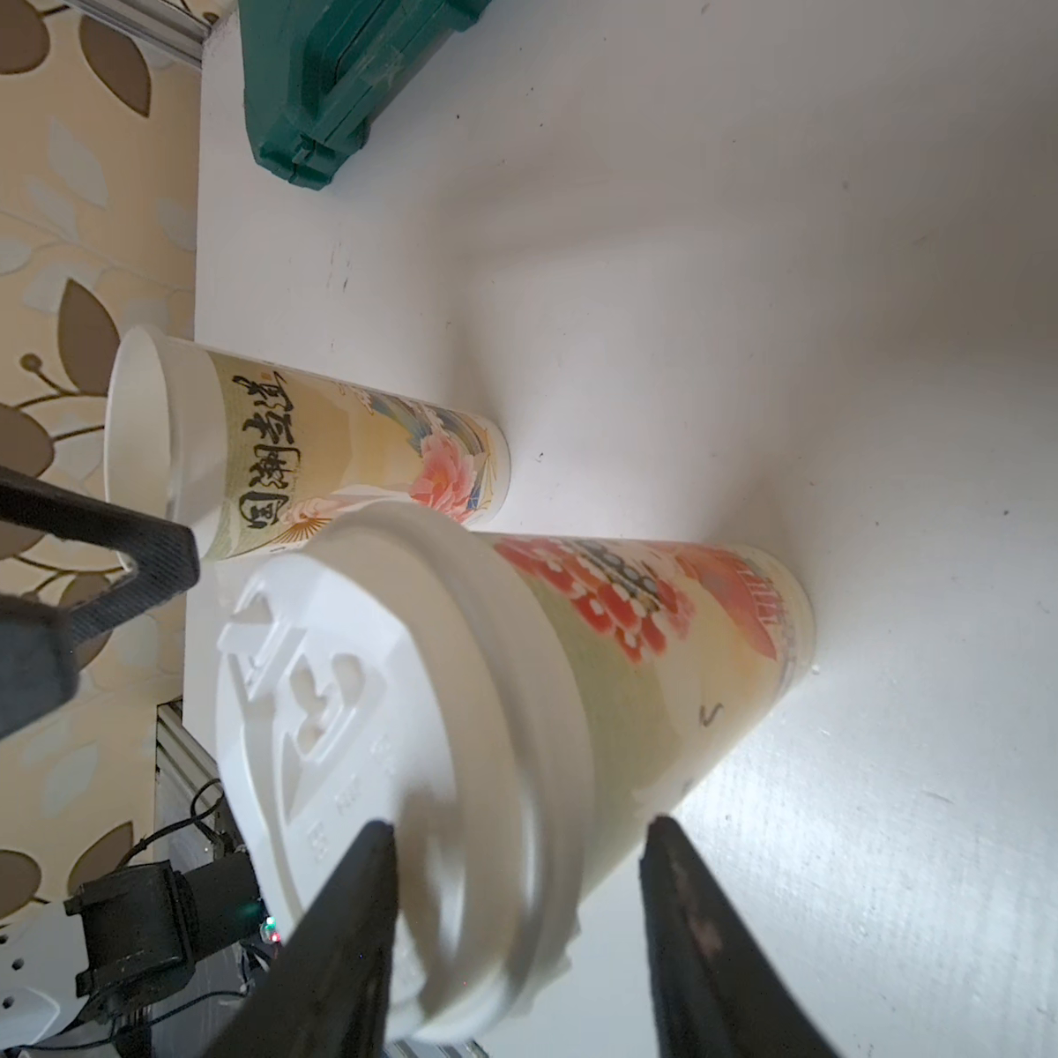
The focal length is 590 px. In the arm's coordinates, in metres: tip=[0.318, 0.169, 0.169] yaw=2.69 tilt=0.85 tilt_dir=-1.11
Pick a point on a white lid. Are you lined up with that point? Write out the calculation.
White lid: at (393, 692)
Going straight down, the gripper lands at: (514, 855)
Error right in the image ≈ -0.011 m
Error up in the image ≈ 0.026 m
Image right, in the arm's axes = (cos(yaw), sin(yaw)) = (cos(2.69), sin(2.69)) = (-0.900, 0.436)
Image up, in the arm's axes = (-sin(yaw), cos(yaw)) = (-0.436, -0.900)
Move = error right * image right + error up * image up = -0.011 * (-0.900, 0.436) + 0.026 * (-0.436, -0.900) = (-0.001, -0.028) m
Target = tip + move = (0.318, 0.169) + (-0.001, -0.028) = (0.317, 0.141) m
Distance to move = sqrt((-0.001)^2 + (-0.028)^2) = 0.028 m
Lined up (within 0.02 m)? 0.028 >= 0.02, so no
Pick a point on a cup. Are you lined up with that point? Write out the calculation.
Cup: at (246, 450)
Going straight down, the gripper lands at: (514, 855)
Error right in the image ≈ -0.148 m
Error up in the image ≈ 0.075 m
Image right, in the arm's axes = (cos(yaw), sin(yaw)) = (cos(2.69), sin(2.69)) = (-0.900, 0.436)
Image up, in the arm's axes = (-sin(yaw), cos(yaw)) = (-0.436, -0.900)
Move = error right * image right + error up * image up = -0.148 * (-0.900, 0.436) + 0.075 * (-0.436, -0.900) = (0.100, -0.132) m
Target = tip + move = (0.318, 0.169) + (0.100, -0.132) = (0.418, 0.037) m
Distance to move = sqrt(0.100^2 + (-0.132)^2) = 0.166 m
Lined up (within 0.02 m)? 0.166 >= 0.02, so no
